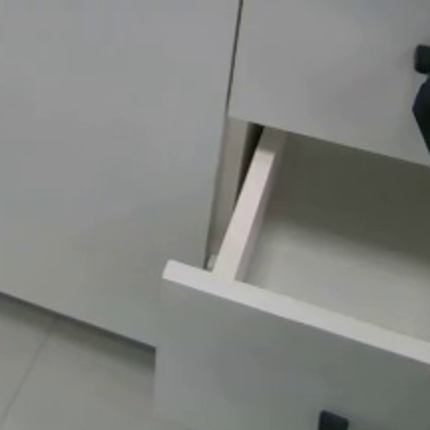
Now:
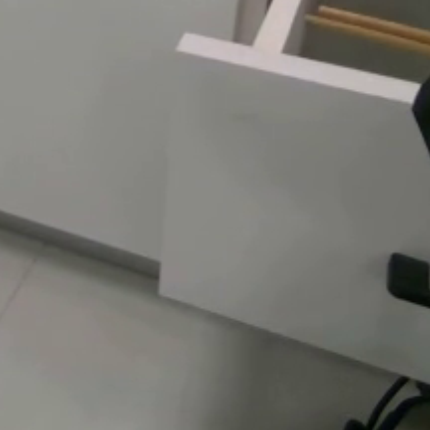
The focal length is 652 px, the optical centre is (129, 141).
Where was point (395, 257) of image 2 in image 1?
[323, 414]
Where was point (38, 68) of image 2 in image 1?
[54, 203]
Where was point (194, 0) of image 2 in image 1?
[181, 172]
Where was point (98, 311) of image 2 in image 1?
[101, 383]
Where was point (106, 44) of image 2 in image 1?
[110, 193]
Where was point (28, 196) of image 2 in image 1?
[42, 290]
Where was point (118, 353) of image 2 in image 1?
[117, 421]
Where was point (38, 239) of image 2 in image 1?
[49, 315]
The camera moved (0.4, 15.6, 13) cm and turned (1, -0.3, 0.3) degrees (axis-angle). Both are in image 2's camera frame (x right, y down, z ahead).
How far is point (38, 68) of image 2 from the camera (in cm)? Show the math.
Match in image 1: (54, 203)
Lens distortion: small
Corrected for the turn = (54, 203) rotated by (-1, 0.3, -0.3) degrees = (58, 215)
Shift in y = 215 − 68 = 147 px
Pixels from centre = 215 − 141 = 74 px
Depth = (focal length × move down − pixels from centre × move ahead) / shift = (652 × 15.6 − 74 × 13) / 147 = (10171.2 − 962) / 147 = 9209.2 / 147 = 62.6 cm
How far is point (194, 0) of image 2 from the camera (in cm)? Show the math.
Match in image 1: (181, 172)
Lens distortion: small
Corrected for the turn = (181, 172) rotated by (-1, 0.3, -0.3) degrees = (185, 183)
Shift in y = 183 − 0 = 183 px
Pixels from centre = 183 − 141 = 42 px
Depth = (focal length × move down − pixels from centre × move ahead) / shift = (652 × 15.6 − 42 × 13) / 183 = (10171.2 − 546) / 183 = 9625.2 / 183 = 52.6 cm
